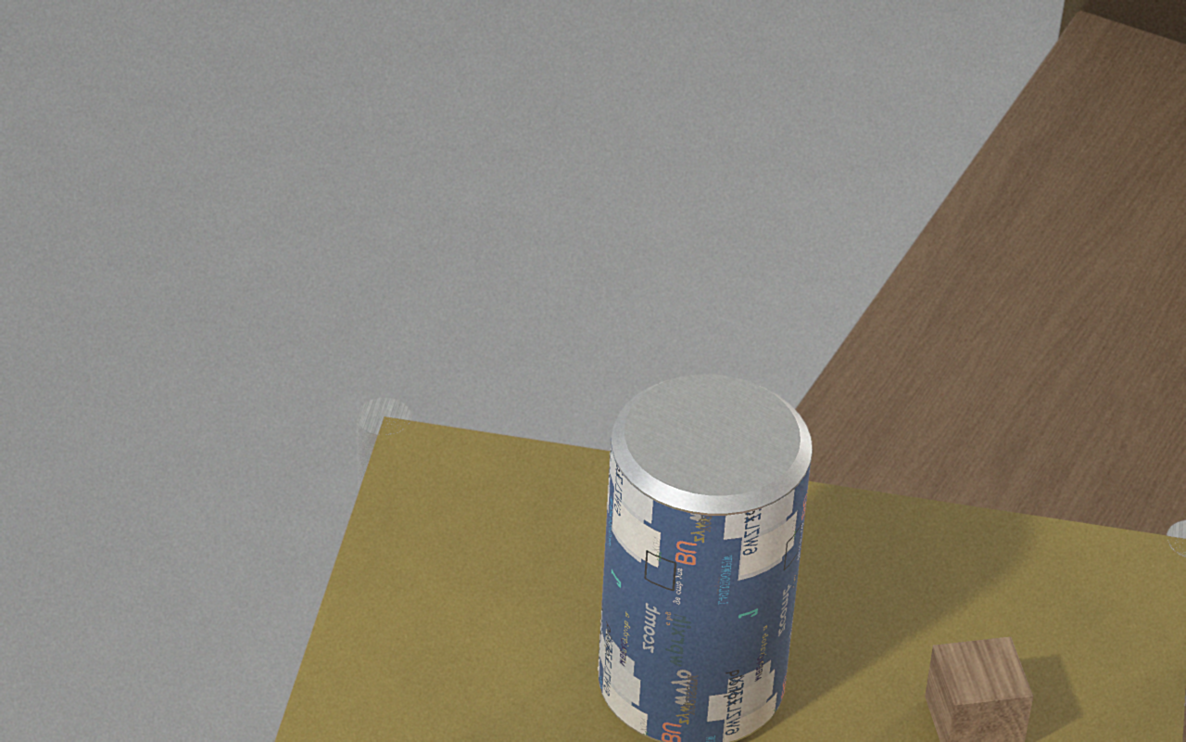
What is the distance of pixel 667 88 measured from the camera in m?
3.56

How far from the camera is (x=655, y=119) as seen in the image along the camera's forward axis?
11.537ft

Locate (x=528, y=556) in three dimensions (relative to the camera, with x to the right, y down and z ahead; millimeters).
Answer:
(-24, 68, 1192)

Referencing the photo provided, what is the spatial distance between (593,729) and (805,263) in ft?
7.34

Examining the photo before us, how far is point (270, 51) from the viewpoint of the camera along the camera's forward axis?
3580 millimetres

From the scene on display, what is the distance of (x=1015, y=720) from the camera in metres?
1.12

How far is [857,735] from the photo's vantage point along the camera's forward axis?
1134 millimetres

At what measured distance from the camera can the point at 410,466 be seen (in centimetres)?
122.5

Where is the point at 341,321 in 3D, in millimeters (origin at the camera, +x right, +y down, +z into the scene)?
(-252, -50, 3255)

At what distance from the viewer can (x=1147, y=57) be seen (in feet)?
6.80

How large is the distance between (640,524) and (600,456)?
173mm

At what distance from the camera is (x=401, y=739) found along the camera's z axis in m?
1.12

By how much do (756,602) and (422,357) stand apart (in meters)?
2.15

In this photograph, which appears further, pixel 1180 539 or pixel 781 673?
pixel 1180 539

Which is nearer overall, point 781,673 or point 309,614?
point 781,673

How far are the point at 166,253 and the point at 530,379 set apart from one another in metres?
0.41

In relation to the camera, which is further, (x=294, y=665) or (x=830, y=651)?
(x=294, y=665)
